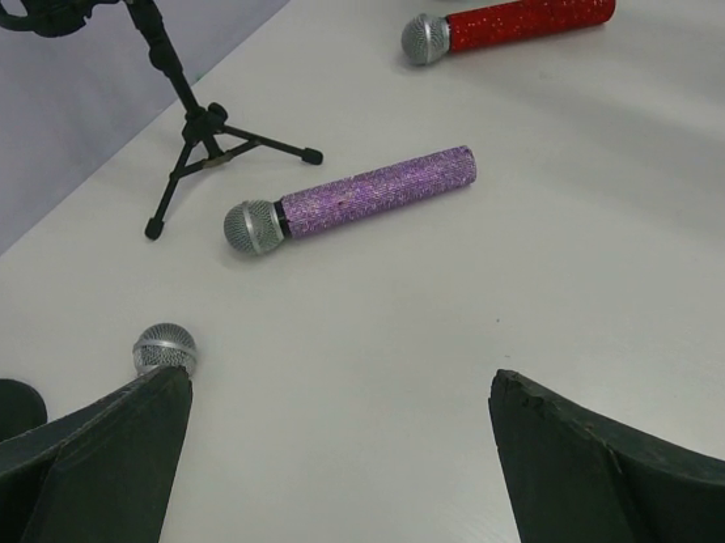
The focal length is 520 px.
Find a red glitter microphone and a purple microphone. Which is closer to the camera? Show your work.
Red glitter microphone: pixel (429, 38), depth ≈ 55.1 cm
Purple microphone: pixel (258, 225), depth ≈ 45.7 cm
Compare the depths: 45.7 < 55.1
Closer: purple microphone
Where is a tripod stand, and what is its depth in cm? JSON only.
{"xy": [206, 121], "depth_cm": 50.1}
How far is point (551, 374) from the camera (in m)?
0.394
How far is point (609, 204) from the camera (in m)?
0.459
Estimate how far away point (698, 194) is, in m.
0.450
